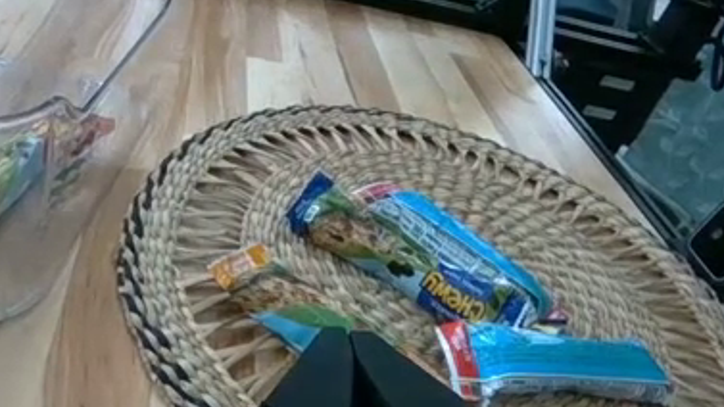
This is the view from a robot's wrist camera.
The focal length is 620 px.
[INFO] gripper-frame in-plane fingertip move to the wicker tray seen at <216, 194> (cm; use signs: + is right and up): [-5.6, -2.7]
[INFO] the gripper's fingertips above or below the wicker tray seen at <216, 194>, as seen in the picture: below
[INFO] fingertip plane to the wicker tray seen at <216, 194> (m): 0.225
